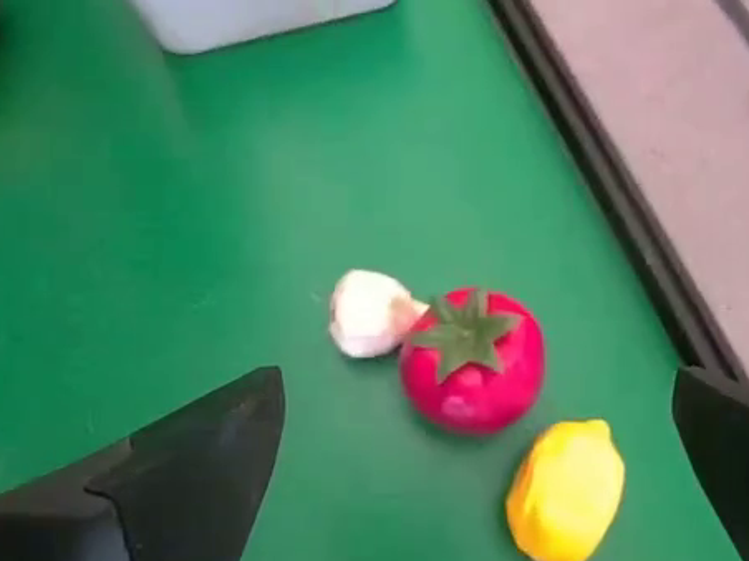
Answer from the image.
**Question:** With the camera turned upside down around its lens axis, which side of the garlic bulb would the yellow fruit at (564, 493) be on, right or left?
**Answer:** Left

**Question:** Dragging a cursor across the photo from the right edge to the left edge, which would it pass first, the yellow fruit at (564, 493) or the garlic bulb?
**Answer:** The yellow fruit

